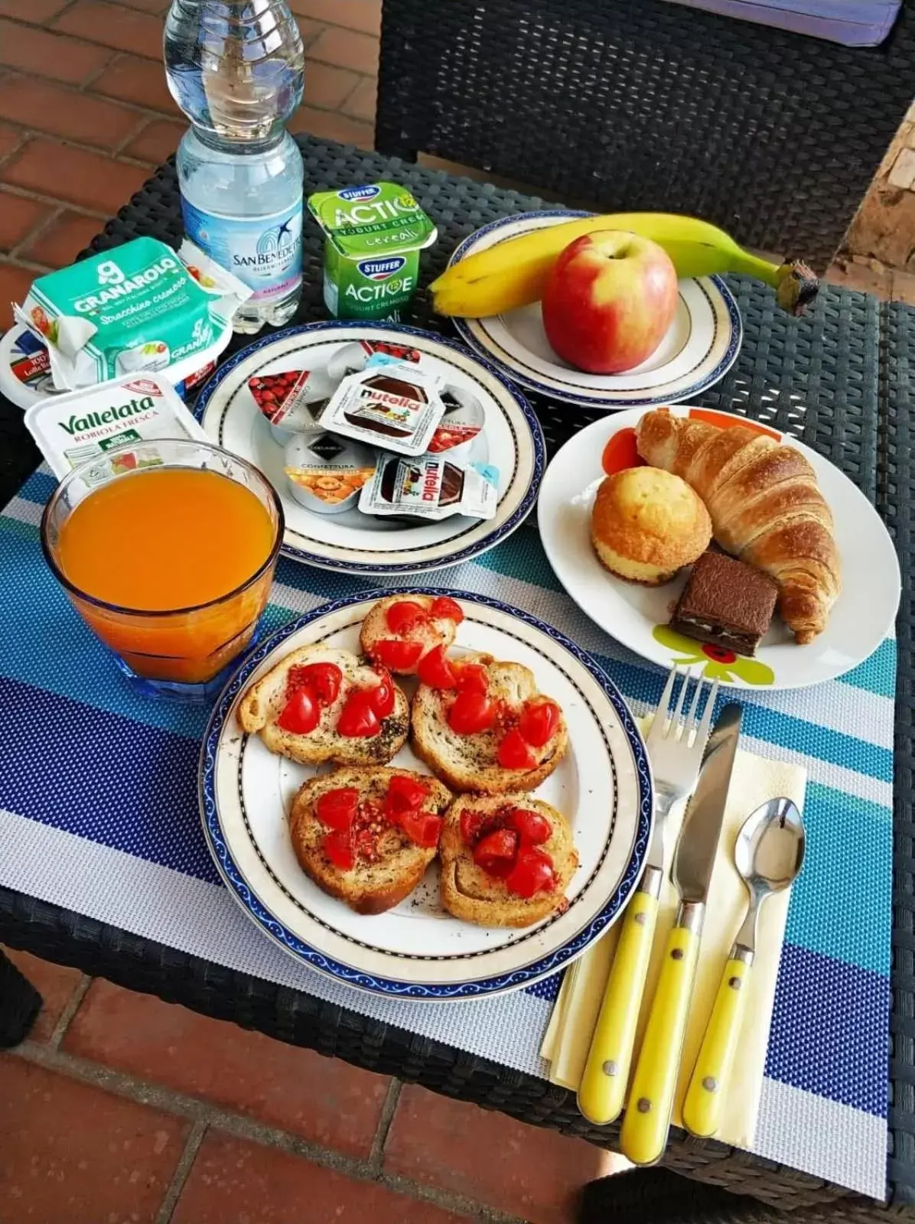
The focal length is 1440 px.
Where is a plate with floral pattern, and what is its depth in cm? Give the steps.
Position in the image: (420, 918)
Edge pixels: (210, 848), (651, 797)
Size in the image = sqrt((651 - 210)**2 + (848 - 797)**2) = 444 px
Actual size ~ 18.3 cm
Depth = focal length * actual size / size in the image = 1440 * 18.3 / 444 = 59.4 cm
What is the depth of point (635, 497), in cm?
71.6
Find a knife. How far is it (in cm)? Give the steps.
Position in the image: (679, 950)
Edge pixels: (639, 1163), (731, 704)
Size in the image = sqrt((731 - 639)**2 + (1163 - 704)**2) = 468 px
Actual size ~ 18.8 cm
Depth = focal length * actual size / size in the image = 1440 * 18.8 / 468 = 57.8 cm
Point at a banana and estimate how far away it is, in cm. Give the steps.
Position in the image: (541, 250)
Edge pixels: (431, 287), (805, 265)
Size in the image = sqrt((805 - 431)**2 + (287 - 265)**2) = 375 px
Actual size ~ 22.1 cm
Depth = focal length * actual size / size in the image = 1440 * 22.1 / 375 = 84.9 cm
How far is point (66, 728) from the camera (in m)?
0.64
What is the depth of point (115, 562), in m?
0.63
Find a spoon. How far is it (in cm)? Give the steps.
Position in the image: (761, 878)
Edge pixels: (695, 1132), (783, 799)
Size in the image = sqrt((783 - 695)**2 + (1132 - 799)**2) = 344 px
Actual size ~ 14.2 cm
Depth = focal length * actual size / size in the image = 1440 * 14.2 / 344 = 59.4 cm
